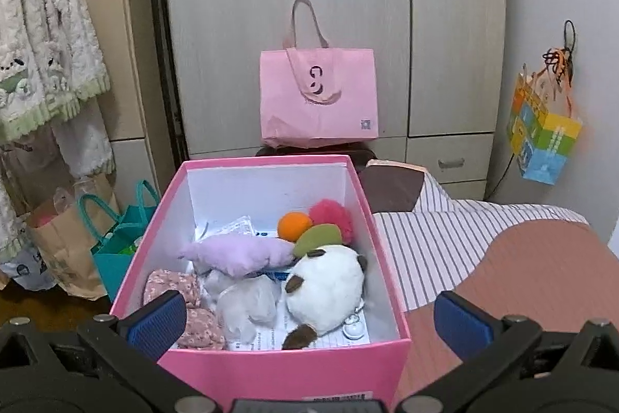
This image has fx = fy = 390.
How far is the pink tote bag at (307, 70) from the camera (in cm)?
106.1
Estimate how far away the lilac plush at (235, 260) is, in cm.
38.1
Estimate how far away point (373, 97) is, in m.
1.011
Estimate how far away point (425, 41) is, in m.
1.074
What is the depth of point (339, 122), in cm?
101.7
